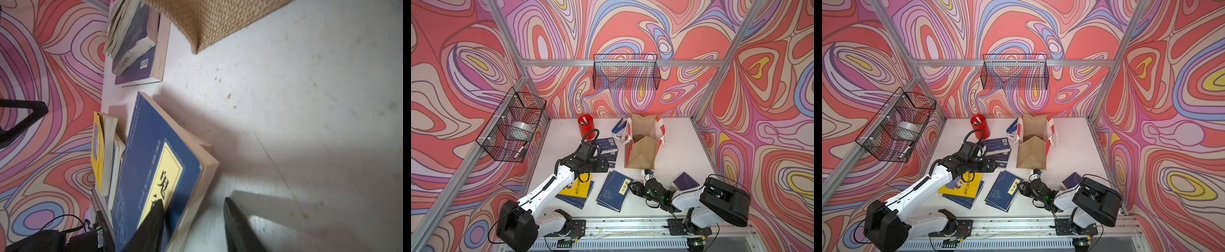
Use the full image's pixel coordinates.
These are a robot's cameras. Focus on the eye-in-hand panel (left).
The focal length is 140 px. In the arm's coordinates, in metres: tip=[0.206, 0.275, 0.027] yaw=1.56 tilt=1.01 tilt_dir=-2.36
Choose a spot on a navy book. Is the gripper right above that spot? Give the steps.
Navy book: at (148, 139)
Spot straight below the gripper: (195, 206)
Offset right in the picture: about -0.057 m
Offset up in the picture: about 0.044 m
Picture right, in the arm's axes = (cos(yaw), sin(yaw)) = (cos(1.56), sin(1.56)) = (0.011, 1.000)
Picture up, in the arm's axes = (-sin(yaw), cos(yaw)) = (-1.000, 0.011)
Move = offset right * picture right + offset up * picture up = -0.057 * (0.011, 1.000) + 0.044 * (-1.000, 0.011) = (-0.045, -0.057) m
New position = tip + move = (0.206, 0.275) + (-0.045, -0.057) = (0.161, 0.218) m
Length of the move = sqrt((-0.045)^2 + (-0.057)^2) = 0.073 m
Lined up (within 0.02 m)? 0.073 >= 0.02, so no
